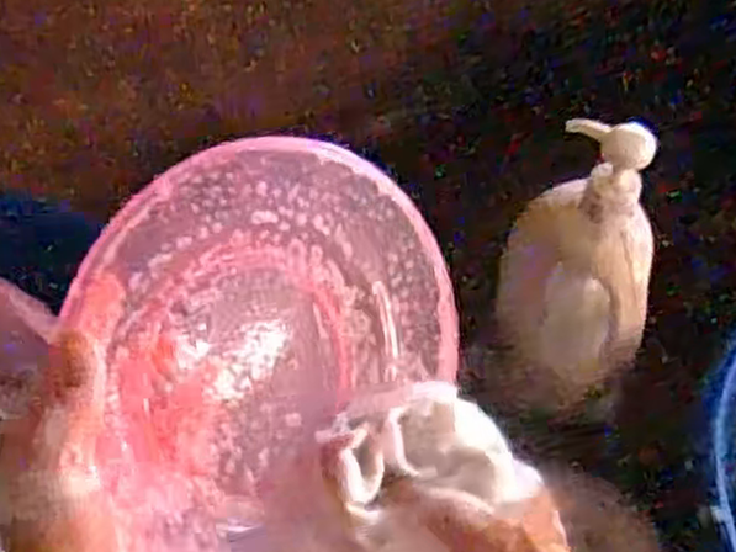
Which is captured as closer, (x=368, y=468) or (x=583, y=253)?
(x=368, y=468)

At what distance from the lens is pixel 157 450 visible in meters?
0.437

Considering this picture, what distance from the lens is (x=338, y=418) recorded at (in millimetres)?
501

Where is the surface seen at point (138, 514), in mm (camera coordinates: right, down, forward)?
(-105, 109, 423)

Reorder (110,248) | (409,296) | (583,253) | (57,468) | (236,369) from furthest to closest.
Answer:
(583,253) → (409,296) → (236,369) → (110,248) → (57,468)

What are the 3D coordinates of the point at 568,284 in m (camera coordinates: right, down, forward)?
(0.145, 0.008, 0.729)

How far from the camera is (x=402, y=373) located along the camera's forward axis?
527 millimetres

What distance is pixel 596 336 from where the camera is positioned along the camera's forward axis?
725 mm

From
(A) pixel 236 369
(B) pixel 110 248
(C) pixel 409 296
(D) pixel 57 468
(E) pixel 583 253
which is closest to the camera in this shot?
(D) pixel 57 468

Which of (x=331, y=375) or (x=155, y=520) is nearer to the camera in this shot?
(x=155, y=520)

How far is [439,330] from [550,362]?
0.253m

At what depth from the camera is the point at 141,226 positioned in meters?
0.416

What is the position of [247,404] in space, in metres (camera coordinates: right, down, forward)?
(-0.061, 0.065, 0.474)

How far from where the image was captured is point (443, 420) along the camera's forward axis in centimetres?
51.0

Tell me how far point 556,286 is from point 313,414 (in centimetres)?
29.6

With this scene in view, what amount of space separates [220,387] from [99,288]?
0.293 feet

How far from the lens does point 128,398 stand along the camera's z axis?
1.396 feet

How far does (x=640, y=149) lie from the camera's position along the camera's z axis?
2.180 ft

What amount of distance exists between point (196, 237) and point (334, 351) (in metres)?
0.106

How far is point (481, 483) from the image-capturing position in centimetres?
47.1

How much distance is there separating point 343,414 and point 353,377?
0.87 inches

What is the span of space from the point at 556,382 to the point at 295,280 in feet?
1.090

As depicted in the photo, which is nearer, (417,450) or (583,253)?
(417,450)
